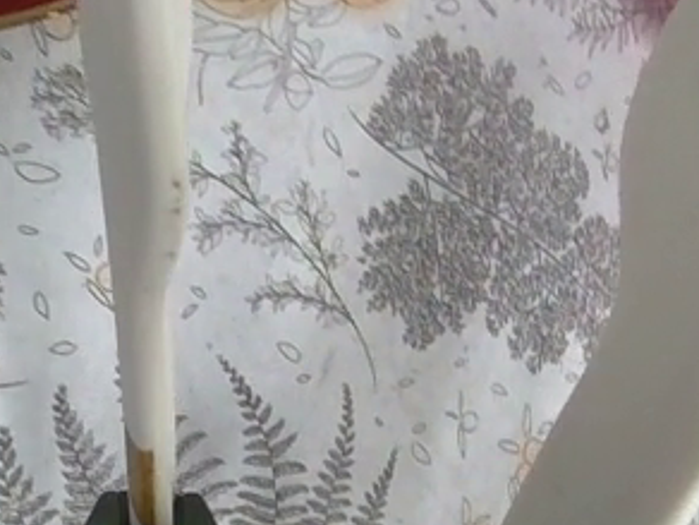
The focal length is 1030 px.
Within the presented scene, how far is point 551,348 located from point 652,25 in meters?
0.11

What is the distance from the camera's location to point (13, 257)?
240 mm

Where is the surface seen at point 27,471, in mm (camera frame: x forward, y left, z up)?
(244, 80, -51)

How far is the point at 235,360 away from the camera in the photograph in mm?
279

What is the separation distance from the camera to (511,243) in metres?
0.34

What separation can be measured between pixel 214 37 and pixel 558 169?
0.13 m

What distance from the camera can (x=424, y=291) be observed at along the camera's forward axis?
1.042 ft

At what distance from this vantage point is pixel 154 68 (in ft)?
0.35

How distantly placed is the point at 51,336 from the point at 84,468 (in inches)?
1.39

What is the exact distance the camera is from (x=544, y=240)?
0.35 metres

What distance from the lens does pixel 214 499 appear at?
27.6cm

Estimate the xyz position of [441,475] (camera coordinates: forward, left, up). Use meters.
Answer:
(0.326, -0.028, -0.067)

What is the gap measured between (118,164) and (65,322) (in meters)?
0.15

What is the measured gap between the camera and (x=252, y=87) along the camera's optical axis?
0.28 meters

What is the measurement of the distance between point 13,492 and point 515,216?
0.18 m

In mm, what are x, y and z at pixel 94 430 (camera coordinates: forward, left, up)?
(254, 65, -43)

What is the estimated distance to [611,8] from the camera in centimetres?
35.9
